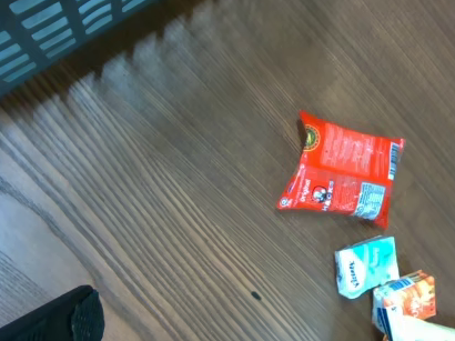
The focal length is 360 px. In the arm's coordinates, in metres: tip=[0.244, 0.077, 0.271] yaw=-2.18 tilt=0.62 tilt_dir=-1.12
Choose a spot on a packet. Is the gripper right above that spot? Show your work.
Packet: pixel (344, 176)
Going straight down, the gripper lands at: (189, 230)
Error right in the picture: about 0.157 m
Error up in the picture: about 0.057 m
Picture right, in the arm's axes = (cos(yaw), sin(yaw)) = (cos(-2.18), sin(-2.18)) = (-0.572, -0.820)
Picture up, in the arm's axes = (-sin(yaw), cos(yaw)) = (0.820, -0.572)
Move = error right * picture right + error up * picture up = 0.157 * (-0.572, -0.820) + 0.057 * (0.820, -0.572) = (-0.043, -0.161) m
Goal = tip + move = (0.244, 0.077) + (-0.043, -0.161) = (0.201, -0.084) m
Length of the move = sqrt((-0.043)^2 + (-0.161)^2) = 0.167 m
Lined up (within 0.02 m)? 0.167 >= 0.02, so no
